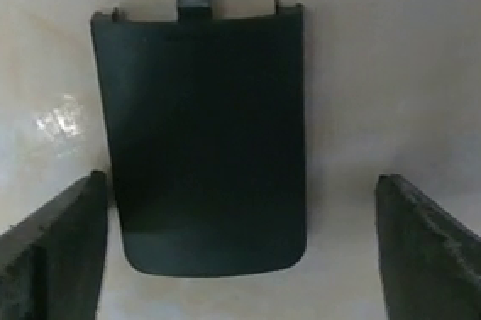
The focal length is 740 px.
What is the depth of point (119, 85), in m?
0.136
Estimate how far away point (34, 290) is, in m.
0.096
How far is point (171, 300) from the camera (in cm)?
16.3
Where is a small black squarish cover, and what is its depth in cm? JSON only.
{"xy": [204, 73], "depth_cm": 13.4}
